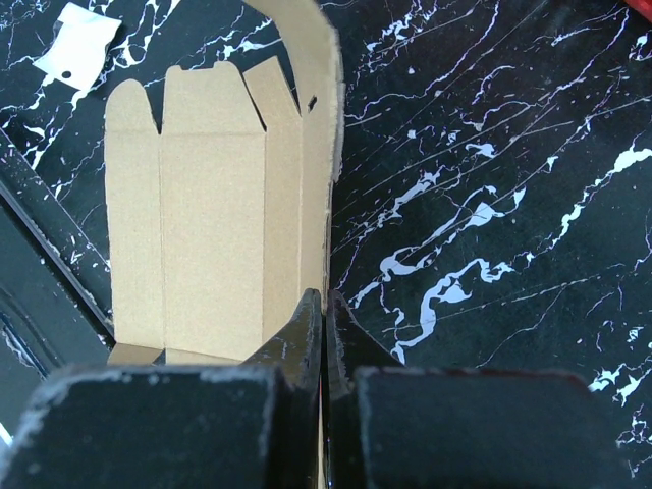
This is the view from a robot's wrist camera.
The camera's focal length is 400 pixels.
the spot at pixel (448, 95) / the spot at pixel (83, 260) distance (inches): 12.9
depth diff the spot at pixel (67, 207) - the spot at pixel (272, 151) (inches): 1.9
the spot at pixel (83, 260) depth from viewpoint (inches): 13.3
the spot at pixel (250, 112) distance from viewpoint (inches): 11.7
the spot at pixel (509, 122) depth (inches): 11.5
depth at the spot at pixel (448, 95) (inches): 11.8
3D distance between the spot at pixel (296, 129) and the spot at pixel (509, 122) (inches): 6.2
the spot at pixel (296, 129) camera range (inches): 11.5
